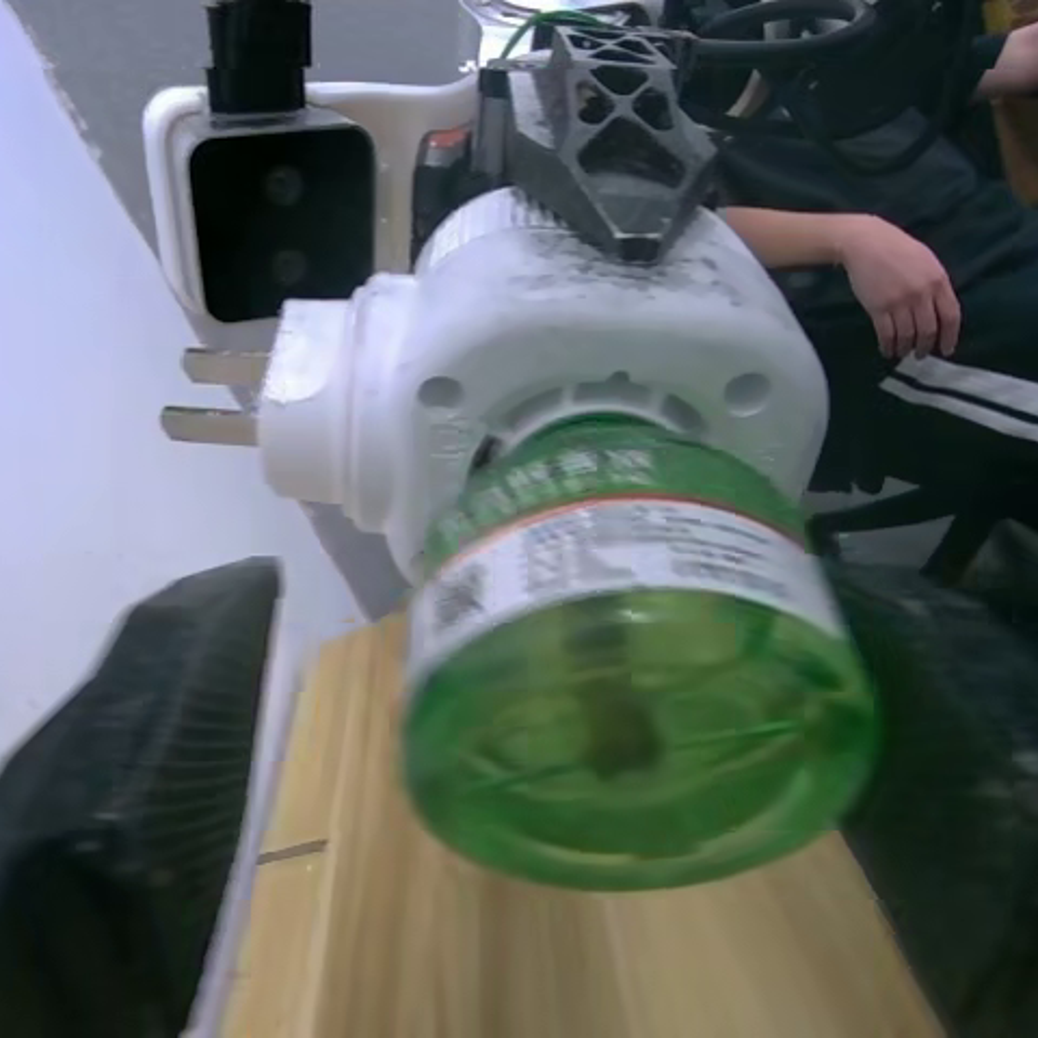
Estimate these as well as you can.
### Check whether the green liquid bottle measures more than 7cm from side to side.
no

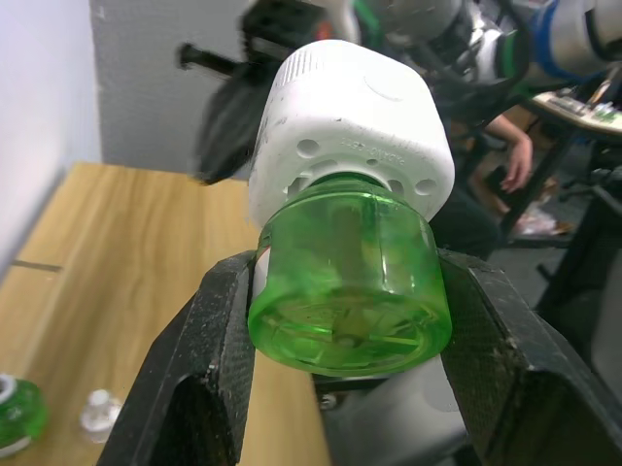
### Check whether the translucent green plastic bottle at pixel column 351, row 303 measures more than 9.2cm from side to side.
no

